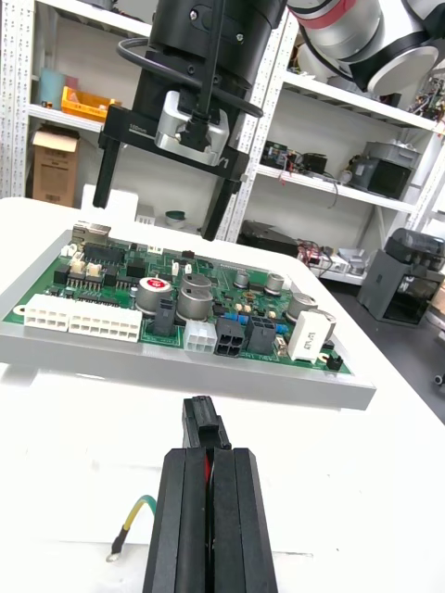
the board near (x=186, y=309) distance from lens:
209 mm
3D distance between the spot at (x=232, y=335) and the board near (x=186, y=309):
36 mm
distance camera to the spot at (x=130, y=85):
2444 mm
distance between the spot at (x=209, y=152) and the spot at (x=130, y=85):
2667 mm
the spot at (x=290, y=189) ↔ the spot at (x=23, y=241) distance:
2541 mm
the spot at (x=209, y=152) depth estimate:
215 mm
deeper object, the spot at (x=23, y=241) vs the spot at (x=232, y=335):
the spot at (x=23, y=241)
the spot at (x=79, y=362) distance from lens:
173 mm
